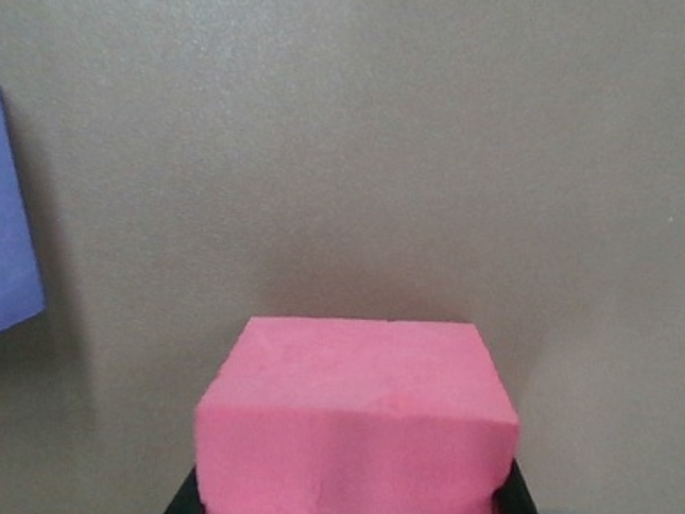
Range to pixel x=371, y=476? about 0.127 m
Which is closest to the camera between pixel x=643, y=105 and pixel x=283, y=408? pixel x=283, y=408
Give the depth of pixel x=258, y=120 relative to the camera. about 0.176 m
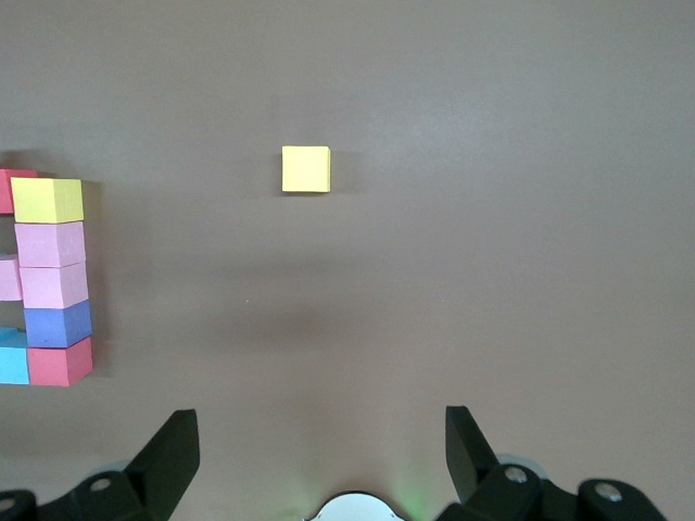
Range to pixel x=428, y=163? about 0.616 m
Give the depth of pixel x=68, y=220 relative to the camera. about 0.614 m
